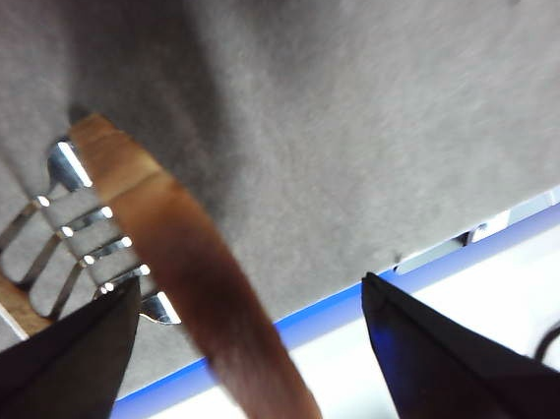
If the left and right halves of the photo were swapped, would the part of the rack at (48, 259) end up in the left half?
no
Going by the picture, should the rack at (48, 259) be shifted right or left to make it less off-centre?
right
